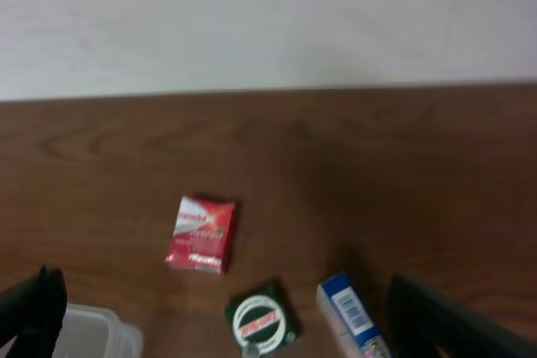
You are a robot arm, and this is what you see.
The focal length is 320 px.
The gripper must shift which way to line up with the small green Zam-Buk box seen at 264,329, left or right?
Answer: Right.
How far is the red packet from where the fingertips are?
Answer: Around 29.7 centimeters.
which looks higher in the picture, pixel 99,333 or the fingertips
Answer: The fingertips.
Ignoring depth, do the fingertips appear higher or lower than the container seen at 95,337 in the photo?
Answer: Higher.
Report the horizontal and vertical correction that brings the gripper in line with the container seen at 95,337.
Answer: Left by 15.7 centimeters, down by 26.6 centimeters.
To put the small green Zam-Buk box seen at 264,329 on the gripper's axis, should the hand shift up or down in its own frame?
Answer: Down.
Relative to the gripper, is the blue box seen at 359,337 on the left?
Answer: No.
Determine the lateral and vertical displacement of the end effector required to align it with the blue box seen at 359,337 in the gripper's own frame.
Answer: Right by 10.9 centimeters, down by 15.5 centimeters.
